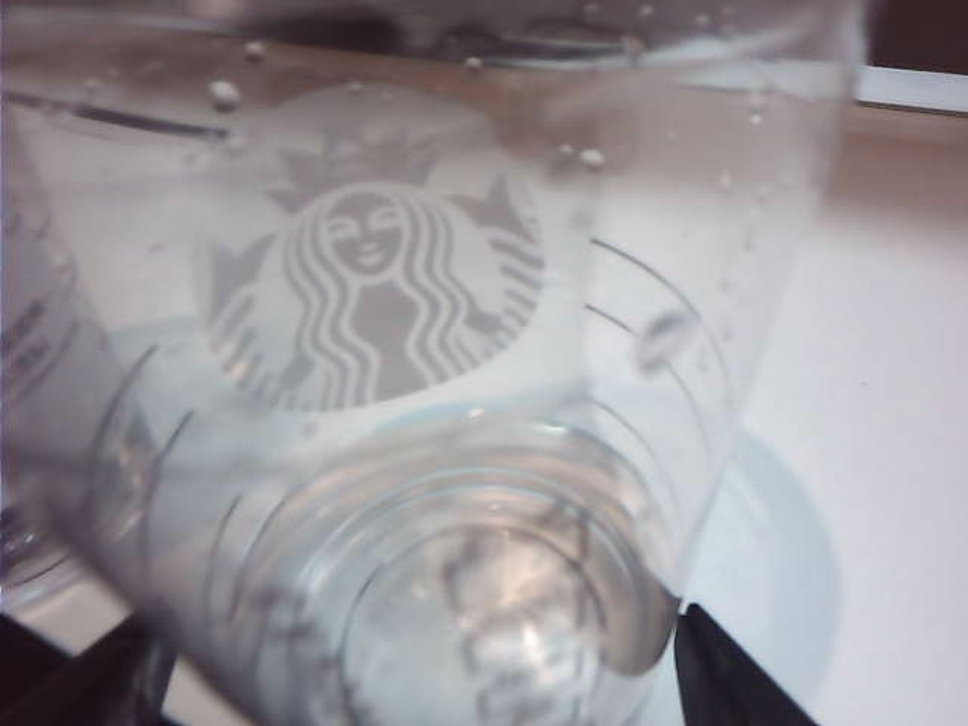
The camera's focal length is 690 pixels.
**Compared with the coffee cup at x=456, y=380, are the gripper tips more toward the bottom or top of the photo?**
bottom

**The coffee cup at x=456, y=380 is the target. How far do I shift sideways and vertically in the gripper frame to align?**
5 millimetres to the left and 36 millimetres down

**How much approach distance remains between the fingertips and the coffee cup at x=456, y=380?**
118 millimetres

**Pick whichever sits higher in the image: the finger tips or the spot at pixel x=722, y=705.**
the finger tips

